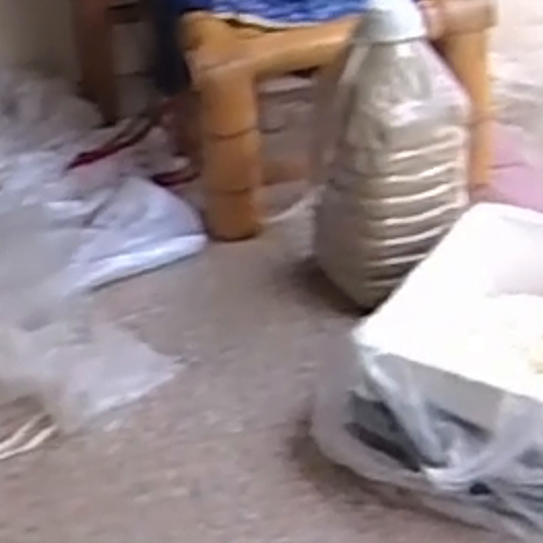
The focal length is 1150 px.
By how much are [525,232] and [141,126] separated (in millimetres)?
770

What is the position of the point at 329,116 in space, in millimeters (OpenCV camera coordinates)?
(74, -199, 1480)

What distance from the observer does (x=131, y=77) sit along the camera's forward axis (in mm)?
1999

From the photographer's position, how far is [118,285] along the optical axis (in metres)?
1.663

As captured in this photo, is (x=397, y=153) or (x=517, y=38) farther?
(x=517, y=38)

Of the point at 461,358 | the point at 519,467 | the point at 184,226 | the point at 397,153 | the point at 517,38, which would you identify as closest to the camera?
the point at 519,467

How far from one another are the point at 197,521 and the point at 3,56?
1.248 m

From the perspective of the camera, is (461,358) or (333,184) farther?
(333,184)

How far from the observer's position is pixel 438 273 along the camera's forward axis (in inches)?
53.10

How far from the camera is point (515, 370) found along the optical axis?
1253 mm

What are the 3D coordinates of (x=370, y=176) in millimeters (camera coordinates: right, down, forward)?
(124, -120, 1454)

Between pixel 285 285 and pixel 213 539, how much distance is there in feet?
1.626

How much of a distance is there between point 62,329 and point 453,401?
0.563 meters

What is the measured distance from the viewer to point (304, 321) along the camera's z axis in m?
1.575

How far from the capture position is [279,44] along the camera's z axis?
1.631 metres

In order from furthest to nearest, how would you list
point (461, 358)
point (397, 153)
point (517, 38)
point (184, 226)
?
point (517, 38) → point (184, 226) → point (397, 153) → point (461, 358)

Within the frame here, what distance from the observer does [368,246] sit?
150.0cm

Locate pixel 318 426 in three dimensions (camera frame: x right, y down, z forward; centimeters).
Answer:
(5.1, 17.0, 130.6)

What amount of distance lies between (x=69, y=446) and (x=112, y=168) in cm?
65.0

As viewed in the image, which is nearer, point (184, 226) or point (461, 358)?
point (461, 358)

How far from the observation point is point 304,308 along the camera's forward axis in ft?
5.242

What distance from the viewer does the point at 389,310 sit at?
1285mm

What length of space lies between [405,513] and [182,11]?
826mm
